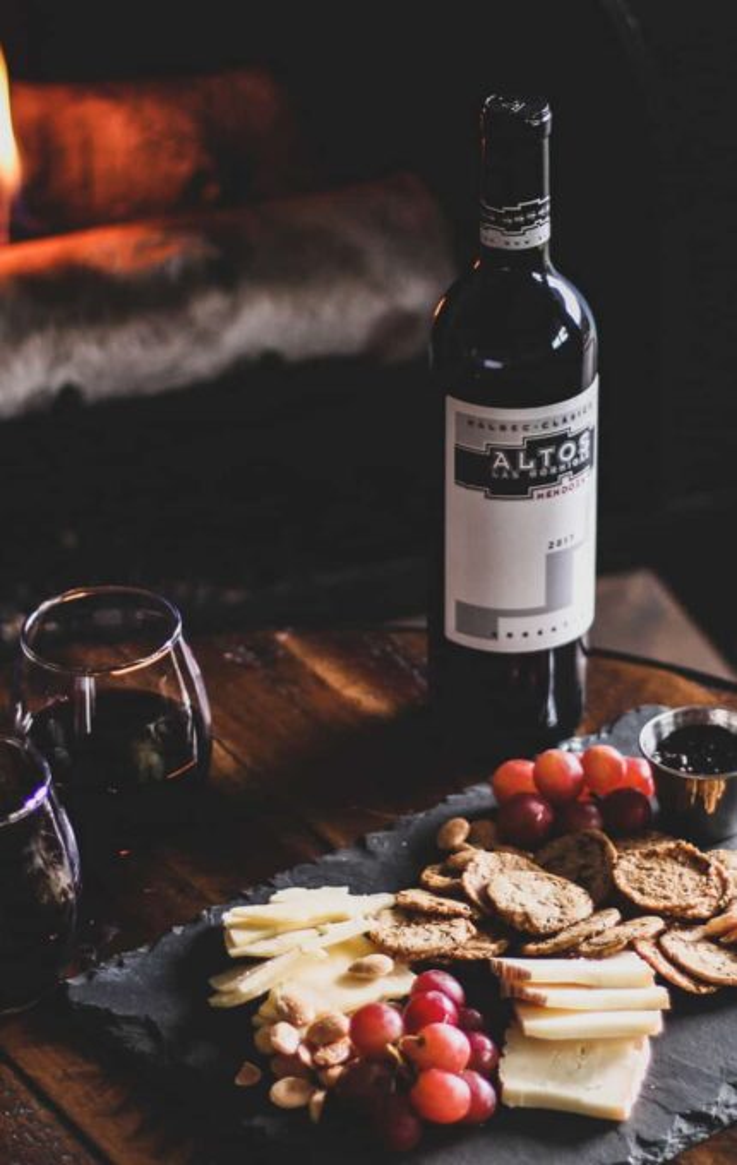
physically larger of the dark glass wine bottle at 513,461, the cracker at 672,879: The dark glass wine bottle.
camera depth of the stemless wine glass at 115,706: 4 ft.
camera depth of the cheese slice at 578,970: 4 ft.
